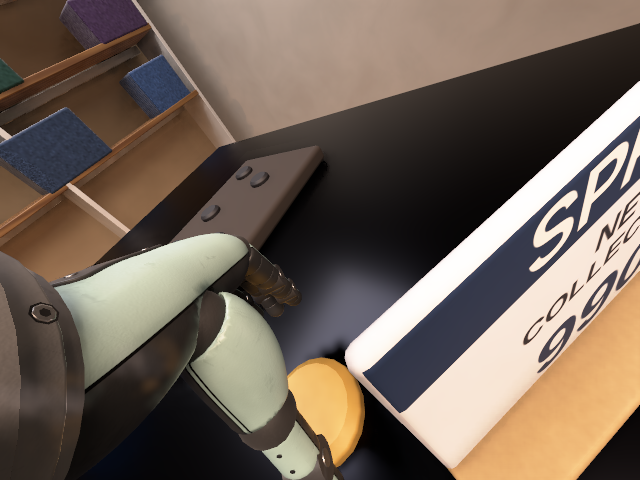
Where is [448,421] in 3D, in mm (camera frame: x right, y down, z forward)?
(45, 64, 95)

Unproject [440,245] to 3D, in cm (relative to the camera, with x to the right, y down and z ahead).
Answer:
(10.9, 0.5, 24.4)

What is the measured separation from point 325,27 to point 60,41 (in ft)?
5.581

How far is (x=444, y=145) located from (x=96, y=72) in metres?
2.480

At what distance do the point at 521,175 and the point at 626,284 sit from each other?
0.135m

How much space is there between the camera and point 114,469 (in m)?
0.237

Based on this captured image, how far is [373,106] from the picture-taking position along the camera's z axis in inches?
21.16

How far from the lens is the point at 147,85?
6.003ft

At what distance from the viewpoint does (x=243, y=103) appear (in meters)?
2.358

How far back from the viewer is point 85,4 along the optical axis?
5.095ft

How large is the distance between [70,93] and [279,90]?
138.3 centimetres

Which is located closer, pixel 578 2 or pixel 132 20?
pixel 578 2

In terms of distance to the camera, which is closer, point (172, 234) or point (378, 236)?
point (378, 236)

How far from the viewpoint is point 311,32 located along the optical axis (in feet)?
5.536

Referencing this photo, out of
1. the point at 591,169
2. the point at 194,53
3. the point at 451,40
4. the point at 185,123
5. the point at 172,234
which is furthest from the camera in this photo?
the point at 185,123

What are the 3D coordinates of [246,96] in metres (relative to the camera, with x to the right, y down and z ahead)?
(-0.623, -1.216, 2.286)

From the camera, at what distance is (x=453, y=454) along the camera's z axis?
12.2 cm

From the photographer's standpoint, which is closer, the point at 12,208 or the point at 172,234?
the point at 172,234

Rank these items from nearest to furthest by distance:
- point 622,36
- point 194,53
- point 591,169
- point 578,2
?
1. point 591,169
2. point 622,36
3. point 578,2
4. point 194,53

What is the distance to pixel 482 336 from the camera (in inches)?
3.00

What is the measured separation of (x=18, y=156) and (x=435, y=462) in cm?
208.6

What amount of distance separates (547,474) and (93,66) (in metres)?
2.696

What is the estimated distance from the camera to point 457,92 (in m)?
0.423
